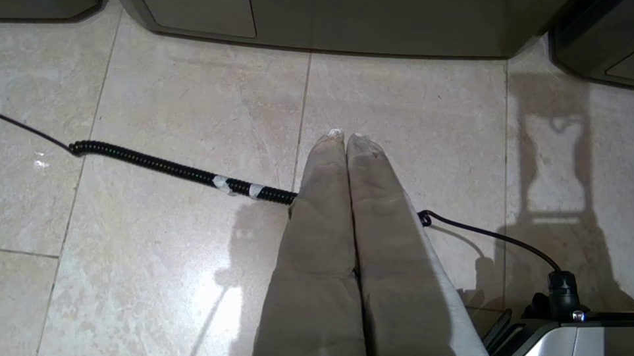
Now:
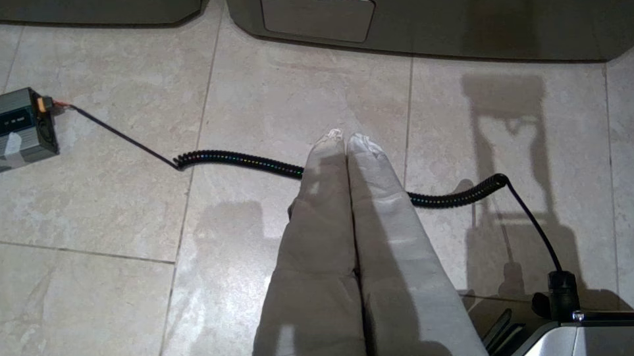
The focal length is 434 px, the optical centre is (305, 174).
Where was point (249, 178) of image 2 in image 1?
[138, 173]
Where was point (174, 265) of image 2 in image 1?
[57, 259]
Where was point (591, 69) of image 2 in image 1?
[492, 66]
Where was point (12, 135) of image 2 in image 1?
out of view
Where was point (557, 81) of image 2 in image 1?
[457, 77]
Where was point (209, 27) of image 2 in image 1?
[109, 22]
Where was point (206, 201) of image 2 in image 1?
[94, 195]
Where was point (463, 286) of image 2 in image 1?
hidden
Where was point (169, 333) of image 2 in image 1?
[48, 328]
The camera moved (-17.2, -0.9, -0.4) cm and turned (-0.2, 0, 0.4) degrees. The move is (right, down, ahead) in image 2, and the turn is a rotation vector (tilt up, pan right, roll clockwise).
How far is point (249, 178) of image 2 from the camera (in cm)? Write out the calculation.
In image 1: (138, 173)
Lens distortion: small
With the camera's turn undone = (138, 173) rotated by (0.2, 0, -0.4) degrees = (138, 173)
Shift in x = 138 - 249 = -111 px
Pixels from centre = 138 - 305 = -167 px
Depth = (focal length * move right - pixels from centre * move ahead) / shift = (434 * (-17.2) - (-167) * (-0.4)) / (-111) = (-7464.8 - 66.8) / (-111) = -7531.6 / (-111) = 67.9 cm
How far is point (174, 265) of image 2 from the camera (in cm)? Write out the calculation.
In image 1: (57, 259)
Lens distortion: small
With the camera's turn undone = (57, 259) rotated by (0.2, 0, -0.4) degrees = (58, 259)
Shift in x = 58 - 174 = -116 px
Pixels from centre = 58 - 305 = -247 px
Depth = (focal length * move right - pixels from centre * move ahead) / shift = (434 * (-17.2) - (-247) * (-0.4)) / (-116) = (-7464.8 - 98.8) / (-116) = -7563.6 / (-116) = 65.2 cm
